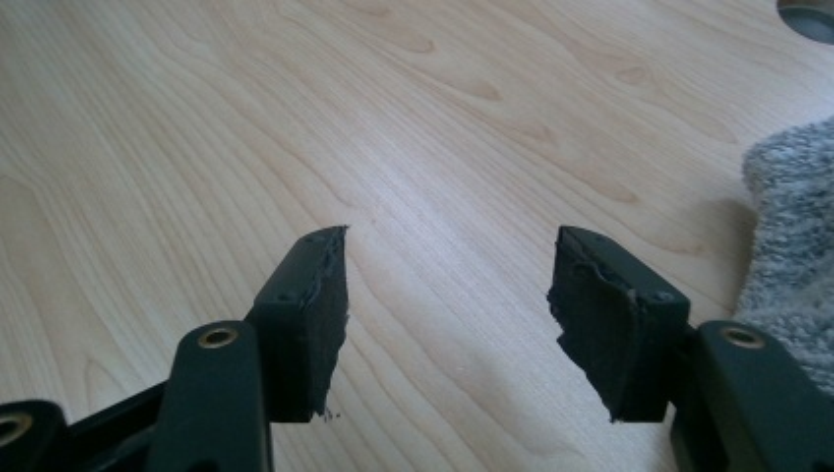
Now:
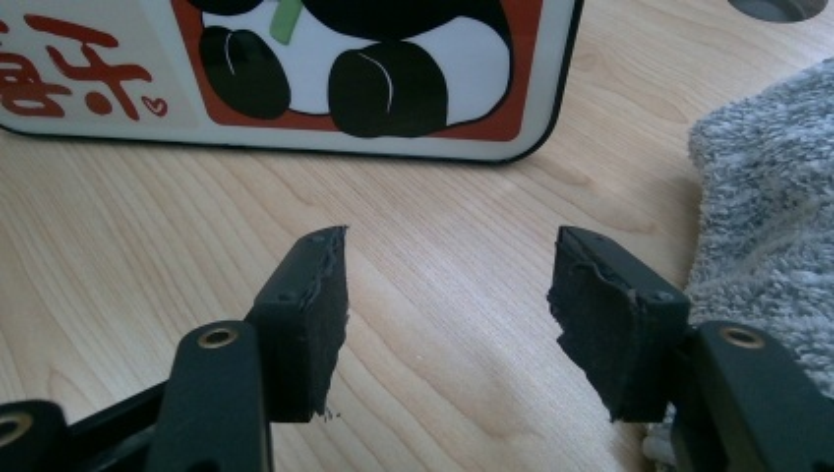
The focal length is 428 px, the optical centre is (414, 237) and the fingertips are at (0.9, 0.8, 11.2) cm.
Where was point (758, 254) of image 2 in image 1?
[821, 286]
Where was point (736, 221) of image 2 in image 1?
[795, 249]
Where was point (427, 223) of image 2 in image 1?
[469, 231]
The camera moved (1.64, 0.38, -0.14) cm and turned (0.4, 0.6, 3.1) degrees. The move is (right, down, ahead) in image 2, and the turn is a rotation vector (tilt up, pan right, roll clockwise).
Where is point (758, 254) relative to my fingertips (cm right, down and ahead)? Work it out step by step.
In image 1: (821, 286)
Lens distortion: small
With the camera's turn undone = (821, 286) rotated by (-0.4, -0.6, -3.1) degrees = (815, 267)
Parallax in x = 815 - 758 = 57 px
Pixels from centre = 815 - 414 = 401 px
Depth = (focal length * move right - pixels from centre * move ahead) / parallax = (428 * 1.64 - 401 * (-0.14)) / 57 = (701.92 - (-56.14)) / 57 = 758.06 / 57 = 13.3 cm
Right of the camera = (x - centre x) * depth / focal length = (758 - 414) * 13.3 / 428 = 10.7 cm
Down from the camera = (y - centre y) * depth / focal length = (254 - 237) * 13.3 / 428 = 0.5 cm
Offset = (right, down, depth) - fingertips = (10.7, 0.5, 13.3) - (0.9, 0.8, 11.2) = (9.8, -0.3, 2.1) cm
Between the fingers? no
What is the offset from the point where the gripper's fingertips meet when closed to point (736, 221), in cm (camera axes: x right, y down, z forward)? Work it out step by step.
In image 1: (795, 249)
Lens distortion: small
With the camera's turn undone = (795, 249) rotated by (-0.4, -0.6, -3.1) degrees = (787, 232)
Parallax in x = 787 - 736 = 51 px
Pixels from centre = 787 - 414 = 373 px
Depth = (focal length * move right - pixels from centre * move ahead) / parallax = (428 * 1.64 - 373 * (-0.14)) / 51 = (701.92 - (-52.22)) / 51 = 754.14 / 51 = 14.8 cm
Right of the camera ~ 11.3 cm
Down from the camera ~ -0.6 cm
Offset = (right, down, depth) - fingertips = (11.3, -0.6, 14.8) - (0.9, 0.8, 11.2) = (10.4, -1.4, 3.6) cm
Between the fingers? no
